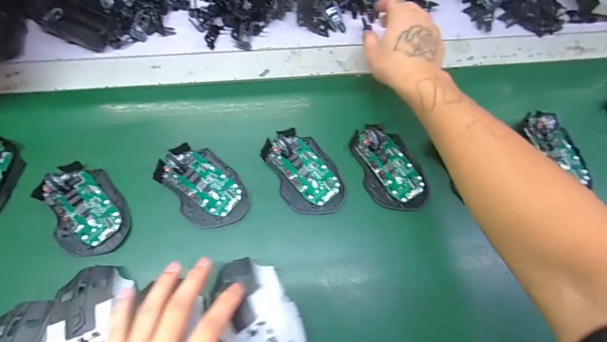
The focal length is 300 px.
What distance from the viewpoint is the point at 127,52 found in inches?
16.96

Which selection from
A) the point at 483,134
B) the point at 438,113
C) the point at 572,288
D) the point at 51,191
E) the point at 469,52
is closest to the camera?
the point at 572,288

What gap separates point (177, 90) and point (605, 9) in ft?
2.160

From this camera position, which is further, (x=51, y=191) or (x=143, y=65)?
(x=143, y=65)

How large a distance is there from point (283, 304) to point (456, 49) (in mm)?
434

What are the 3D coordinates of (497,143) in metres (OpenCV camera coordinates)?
(0.160, -0.023, 0.248)

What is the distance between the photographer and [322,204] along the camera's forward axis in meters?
0.348

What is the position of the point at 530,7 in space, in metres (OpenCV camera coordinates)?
(0.356, -0.256, 0.472)

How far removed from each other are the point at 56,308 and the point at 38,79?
30.8cm

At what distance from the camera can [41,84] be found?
405 mm

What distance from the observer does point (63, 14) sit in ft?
1.437

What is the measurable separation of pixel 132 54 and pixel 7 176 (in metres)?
0.214

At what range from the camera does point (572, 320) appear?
0.624 ft

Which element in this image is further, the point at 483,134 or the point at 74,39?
the point at 74,39

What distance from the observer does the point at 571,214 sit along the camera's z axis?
0.685 feet

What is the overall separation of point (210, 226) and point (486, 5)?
0.524 m

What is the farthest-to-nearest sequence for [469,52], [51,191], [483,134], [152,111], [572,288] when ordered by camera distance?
1. [469,52]
2. [152,111]
3. [51,191]
4. [483,134]
5. [572,288]

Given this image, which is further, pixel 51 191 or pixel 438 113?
pixel 51 191

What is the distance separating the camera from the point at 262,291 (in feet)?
0.931

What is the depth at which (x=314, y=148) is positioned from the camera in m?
0.380

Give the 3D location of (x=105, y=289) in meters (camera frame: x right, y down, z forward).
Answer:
(-0.192, 0.115, 0.292)

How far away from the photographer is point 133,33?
0.432 metres

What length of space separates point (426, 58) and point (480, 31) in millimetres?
229
